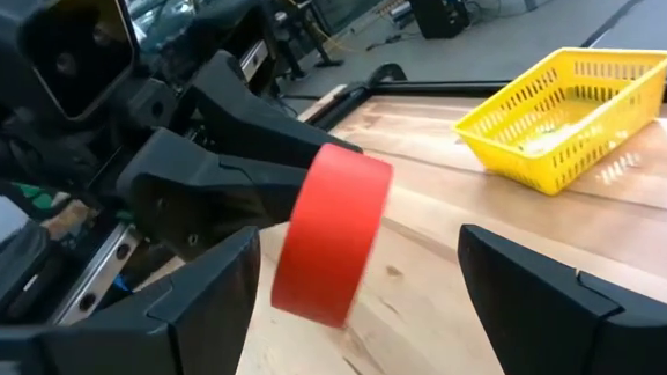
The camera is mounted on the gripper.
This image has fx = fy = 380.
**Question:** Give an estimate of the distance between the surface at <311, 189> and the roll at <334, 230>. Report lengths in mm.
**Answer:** 13 mm.

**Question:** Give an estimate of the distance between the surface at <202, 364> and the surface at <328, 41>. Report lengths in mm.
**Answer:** 4509 mm.

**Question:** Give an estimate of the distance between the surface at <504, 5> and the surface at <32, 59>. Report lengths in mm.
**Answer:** 3739 mm.

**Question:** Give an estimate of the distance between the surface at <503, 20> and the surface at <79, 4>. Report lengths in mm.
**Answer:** 3442 mm.

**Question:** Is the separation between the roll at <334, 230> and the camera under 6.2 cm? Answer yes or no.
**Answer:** No.

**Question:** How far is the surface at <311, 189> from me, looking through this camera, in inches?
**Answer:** 4 in.

